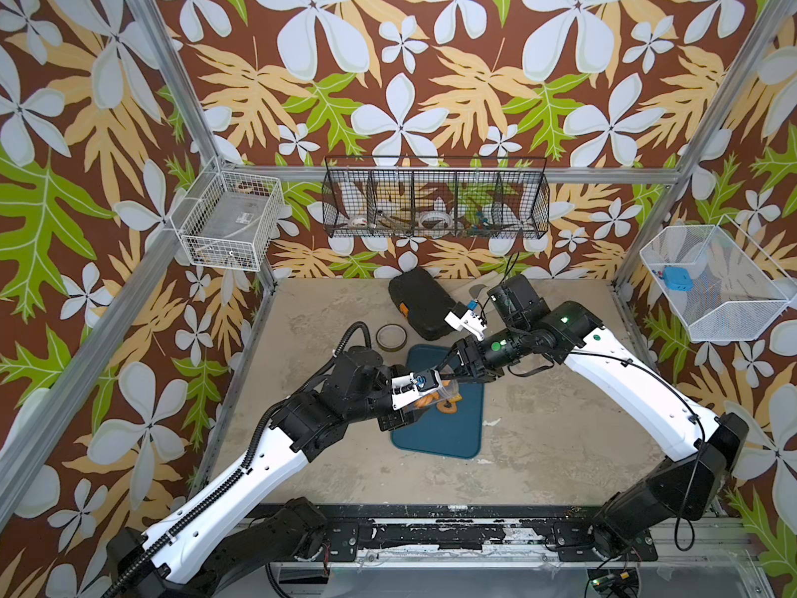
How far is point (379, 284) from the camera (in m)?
1.241
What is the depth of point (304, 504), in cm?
68.6
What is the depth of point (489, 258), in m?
1.195
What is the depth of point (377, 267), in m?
1.236
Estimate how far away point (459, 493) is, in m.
0.824
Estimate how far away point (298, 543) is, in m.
0.626
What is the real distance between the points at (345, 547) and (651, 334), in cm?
101.7
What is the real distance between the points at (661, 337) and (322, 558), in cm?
104.1
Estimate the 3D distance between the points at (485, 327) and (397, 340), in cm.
46.7
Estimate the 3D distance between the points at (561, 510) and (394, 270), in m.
0.839
